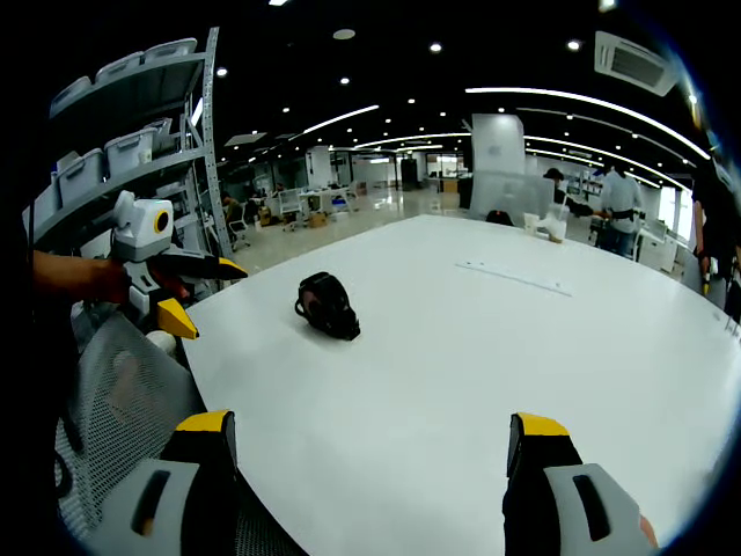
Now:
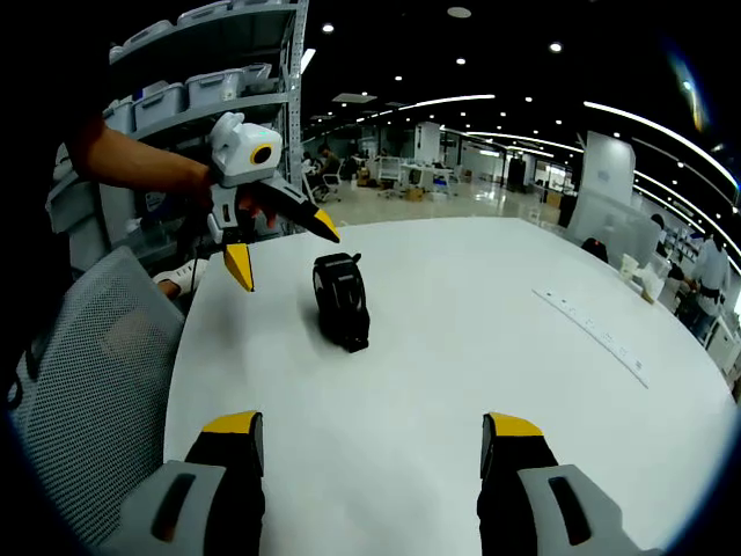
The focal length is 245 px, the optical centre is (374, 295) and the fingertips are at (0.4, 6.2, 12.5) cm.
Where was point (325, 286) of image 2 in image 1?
[319, 298]
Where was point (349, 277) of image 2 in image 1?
[335, 285]
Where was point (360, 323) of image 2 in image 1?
[350, 318]
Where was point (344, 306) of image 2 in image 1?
[337, 308]
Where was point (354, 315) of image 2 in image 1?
[345, 313]
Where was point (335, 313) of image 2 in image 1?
[332, 315]
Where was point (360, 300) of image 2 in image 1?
[345, 302]
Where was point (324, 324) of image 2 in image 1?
[321, 329]
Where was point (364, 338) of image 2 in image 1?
[356, 327]
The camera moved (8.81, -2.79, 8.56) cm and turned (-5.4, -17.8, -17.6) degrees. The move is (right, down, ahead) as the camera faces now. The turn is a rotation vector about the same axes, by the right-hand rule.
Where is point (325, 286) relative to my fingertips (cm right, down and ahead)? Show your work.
Same point in image 1: (319, 298)
Lens distortion: small
Corrected for the turn = (319, 298) rotated by (5.4, 17.8, 17.6) degrees = (400, 270)
Disparity in x = 400 - 325 = 75 px
Pixels from centre = 400 - 374 = 26 px
Depth = (focal length * move right - pixels from centre * move ahead) / disparity = (245 * 8.81 - 26 * 8.56) / 75 = (2158.45 - 222.56) / 75 = 1935.89 / 75 = 25.8 cm
Right of the camera = (x - centre x) * depth / focal length = (325 - 374) * 25.8 / 245 = -5.2 cm
Down from the camera = (y - centre y) * depth / focal length = (286 - 295) * 25.8 / 245 = -0.9 cm
From the fingertips = (right, down, depth) - fingertips = (-5.2, -0.9, 25.8) - (0.4, 6.2, 12.5) = (-5.6, -7.1, 13.3) cm
Would closing now pinch that exact spot? no
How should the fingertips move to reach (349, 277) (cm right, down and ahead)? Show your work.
Same point in image 1: (335, 285)
Lens distortion: small
Corrected for the turn = (335, 285) rotated by (5.4, 17.8, 17.6) degrees = (419, 262)
Disparity in x = 419 - 349 = 70 px
Pixels from centre = 419 - 374 = 45 px
Depth = (focal length * move right - pixels from centre * move ahead) / disparity = (245 * 8.81 - 45 * 8.56) / 70 = (2158.45 - 385.2) / 70 = 1773.25 / 70 = 25.3 cm
Right of the camera = (x - centre x) * depth / focal length = (349 - 374) * 25.3 / 245 = -2.6 cm
Down from the camera = (y - centre y) * depth / focal length = (277 - 295) * 25.3 / 245 = -1.9 cm
From the fingertips = (right, down, depth) - fingertips = (-2.6, -1.9, 25.3) - (0.4, 6.2, 12.5) = (-3.0, -8.1, 12.8) cm
Would closing now pinch that exact spot? no
